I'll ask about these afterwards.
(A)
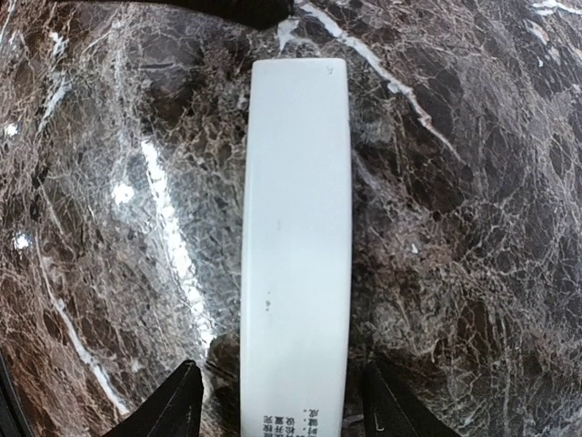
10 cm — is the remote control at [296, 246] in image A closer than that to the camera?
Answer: yep
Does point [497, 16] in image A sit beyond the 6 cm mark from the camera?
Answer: yep
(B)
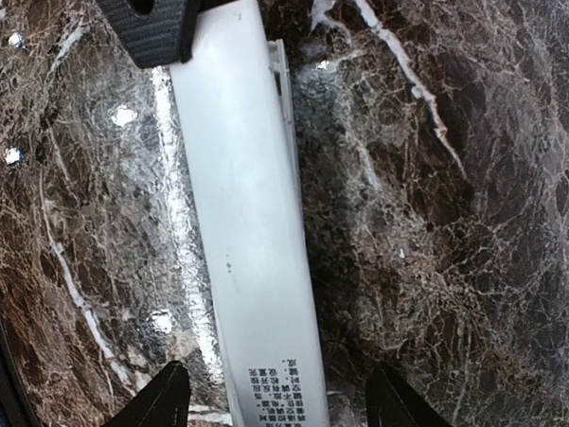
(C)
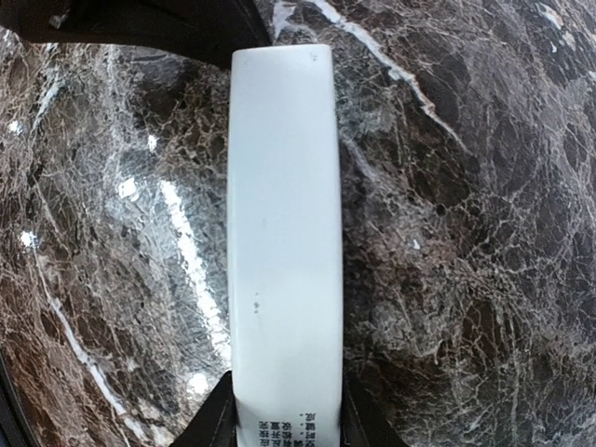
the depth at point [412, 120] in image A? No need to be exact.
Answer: 10 cm
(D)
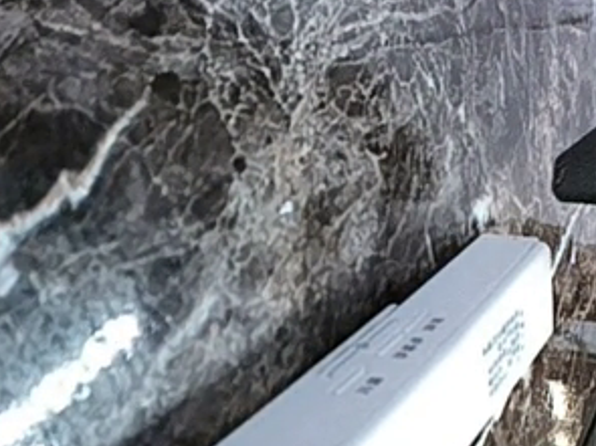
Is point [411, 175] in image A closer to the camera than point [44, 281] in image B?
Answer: yep
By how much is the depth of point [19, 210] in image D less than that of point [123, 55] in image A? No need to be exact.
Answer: 3 cm
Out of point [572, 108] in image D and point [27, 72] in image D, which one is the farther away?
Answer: point [572, 108] in image D
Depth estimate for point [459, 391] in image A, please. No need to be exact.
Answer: 9 cm
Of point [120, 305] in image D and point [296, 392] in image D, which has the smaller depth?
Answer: point [120, 305] in image D
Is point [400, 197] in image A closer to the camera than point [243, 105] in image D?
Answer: yep
